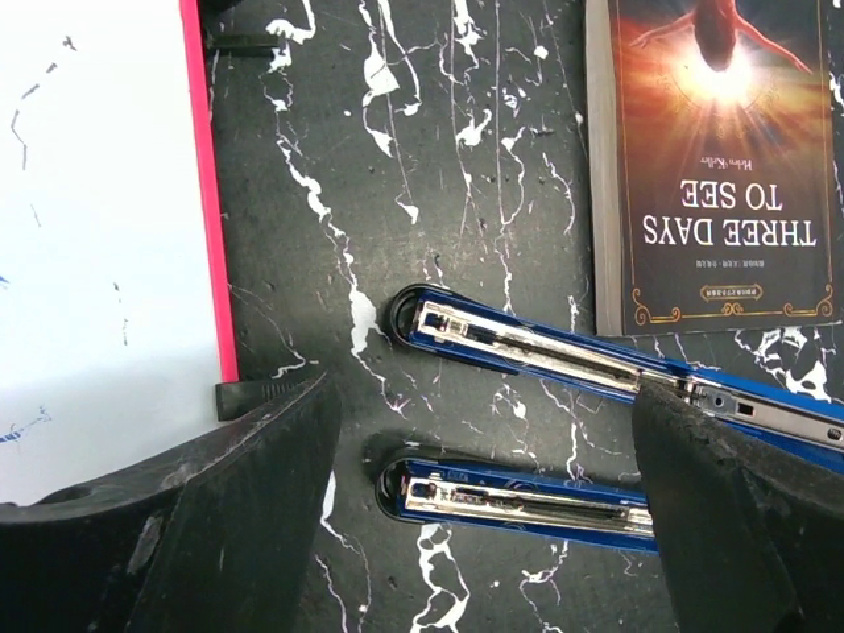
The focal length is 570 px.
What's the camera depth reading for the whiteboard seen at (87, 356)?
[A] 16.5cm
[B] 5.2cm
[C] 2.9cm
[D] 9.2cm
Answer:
A
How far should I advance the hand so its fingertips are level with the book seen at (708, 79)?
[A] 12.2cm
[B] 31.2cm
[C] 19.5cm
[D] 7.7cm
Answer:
C
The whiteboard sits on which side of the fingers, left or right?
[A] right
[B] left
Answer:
B
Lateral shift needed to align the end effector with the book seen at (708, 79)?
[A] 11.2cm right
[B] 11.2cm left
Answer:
A
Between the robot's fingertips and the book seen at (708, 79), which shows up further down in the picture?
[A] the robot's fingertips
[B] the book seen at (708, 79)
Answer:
A
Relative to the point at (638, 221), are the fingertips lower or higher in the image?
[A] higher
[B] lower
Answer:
B
